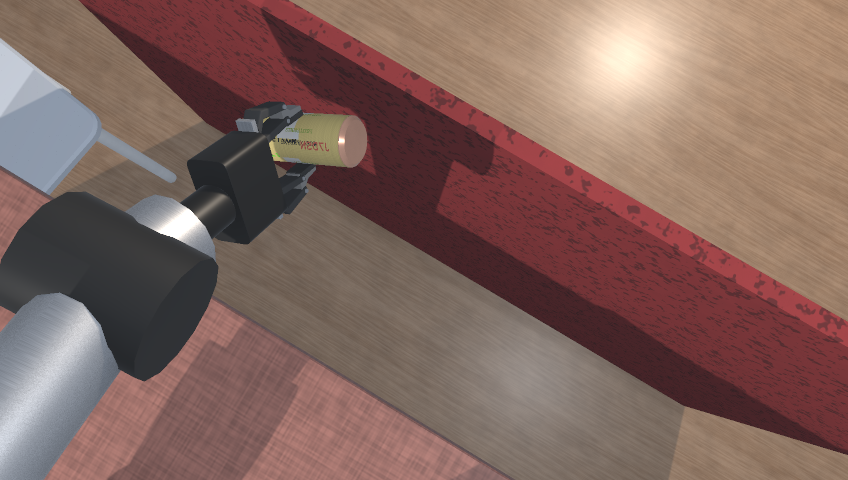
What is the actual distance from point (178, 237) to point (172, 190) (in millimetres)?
1370

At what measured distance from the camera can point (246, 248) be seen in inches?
69.96

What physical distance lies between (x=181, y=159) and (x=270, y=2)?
1.295 m

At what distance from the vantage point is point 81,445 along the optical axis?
2.807ft

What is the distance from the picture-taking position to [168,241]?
1.649ft

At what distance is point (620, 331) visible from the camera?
1.189 metres

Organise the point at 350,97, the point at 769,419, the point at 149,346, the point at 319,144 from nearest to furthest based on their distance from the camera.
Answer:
the point at 149,346
the point at 319,144
the point at 350,97
the point at 769,419

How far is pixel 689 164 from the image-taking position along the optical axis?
5.962 feet

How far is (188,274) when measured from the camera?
0.485 metres

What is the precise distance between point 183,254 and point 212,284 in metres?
0.060

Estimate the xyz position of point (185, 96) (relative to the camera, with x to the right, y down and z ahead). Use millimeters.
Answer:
(-551, -331, 1536)

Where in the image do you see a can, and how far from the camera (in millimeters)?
(321,140), 667 millimeters

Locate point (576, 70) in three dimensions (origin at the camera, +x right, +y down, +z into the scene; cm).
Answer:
(42.4, -47.1, 184.9)

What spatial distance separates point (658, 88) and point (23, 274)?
5.649 feet

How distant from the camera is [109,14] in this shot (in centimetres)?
109.4

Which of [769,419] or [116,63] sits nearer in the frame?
[769,419]

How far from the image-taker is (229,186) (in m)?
0.588

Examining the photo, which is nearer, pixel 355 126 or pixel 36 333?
pixel 36 333
